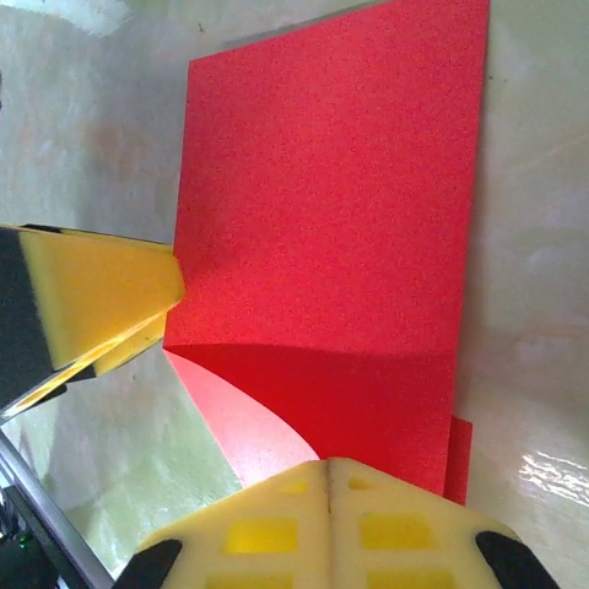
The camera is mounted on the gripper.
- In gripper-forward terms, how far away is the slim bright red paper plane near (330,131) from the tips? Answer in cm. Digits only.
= 6.8
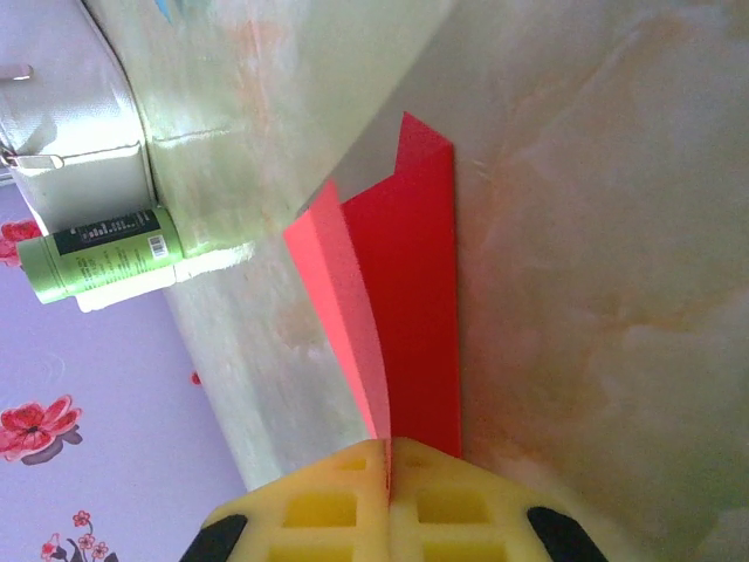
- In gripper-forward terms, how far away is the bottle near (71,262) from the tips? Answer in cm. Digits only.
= 24.3
